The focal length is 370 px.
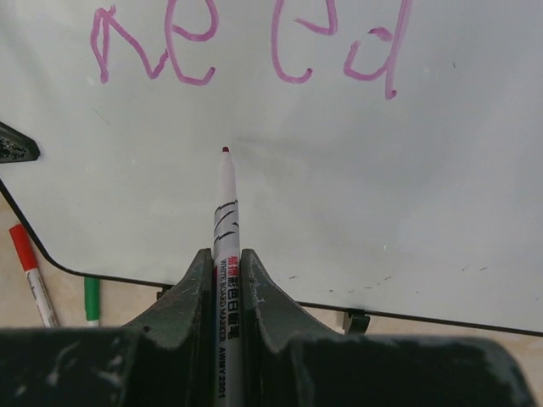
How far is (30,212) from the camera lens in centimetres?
24.1

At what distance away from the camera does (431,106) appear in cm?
15.7

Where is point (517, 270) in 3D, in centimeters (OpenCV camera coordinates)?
(14.8, 4.1, 23.4)

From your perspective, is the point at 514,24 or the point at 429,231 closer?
the point at 514,24

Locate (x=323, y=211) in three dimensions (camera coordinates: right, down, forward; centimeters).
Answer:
(2.9, 0.5, 21.2)

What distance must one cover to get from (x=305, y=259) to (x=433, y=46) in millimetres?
149

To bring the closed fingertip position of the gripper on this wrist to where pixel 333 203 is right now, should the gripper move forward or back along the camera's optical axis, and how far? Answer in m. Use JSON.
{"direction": "forward", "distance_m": 0.059}

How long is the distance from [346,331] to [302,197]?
0.141m

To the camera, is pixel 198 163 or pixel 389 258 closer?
pixel 198 163

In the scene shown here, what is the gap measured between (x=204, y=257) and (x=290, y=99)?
8.1cm

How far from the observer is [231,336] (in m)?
0.095

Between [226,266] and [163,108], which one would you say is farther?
[163,108]

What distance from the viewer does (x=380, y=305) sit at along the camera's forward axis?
28.2cm

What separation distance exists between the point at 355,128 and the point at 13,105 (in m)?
0.172

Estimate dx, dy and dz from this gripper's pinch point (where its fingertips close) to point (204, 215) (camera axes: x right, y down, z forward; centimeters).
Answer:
(-2.5, -1.4, 7.7)

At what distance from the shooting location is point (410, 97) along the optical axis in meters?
0.155

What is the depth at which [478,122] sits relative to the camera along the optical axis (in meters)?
0.161

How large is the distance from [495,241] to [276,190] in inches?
5.01

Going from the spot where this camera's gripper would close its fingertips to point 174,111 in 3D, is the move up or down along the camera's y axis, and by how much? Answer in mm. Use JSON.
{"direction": "up", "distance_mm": 65}

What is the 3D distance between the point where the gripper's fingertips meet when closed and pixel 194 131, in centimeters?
6.9

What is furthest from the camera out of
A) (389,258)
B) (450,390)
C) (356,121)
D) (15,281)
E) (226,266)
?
(15,281)

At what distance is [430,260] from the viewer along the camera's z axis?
235mm

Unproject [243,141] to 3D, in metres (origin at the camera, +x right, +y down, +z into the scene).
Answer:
(-0.014, -0.031, 0.181)

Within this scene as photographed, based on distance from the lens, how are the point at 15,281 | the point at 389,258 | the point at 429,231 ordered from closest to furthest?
the point at 429,231, the point at 389,258, the point at 15,281

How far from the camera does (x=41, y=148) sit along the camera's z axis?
0.197 meters

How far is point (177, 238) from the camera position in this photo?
245mm

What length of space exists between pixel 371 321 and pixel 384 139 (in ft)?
0.616
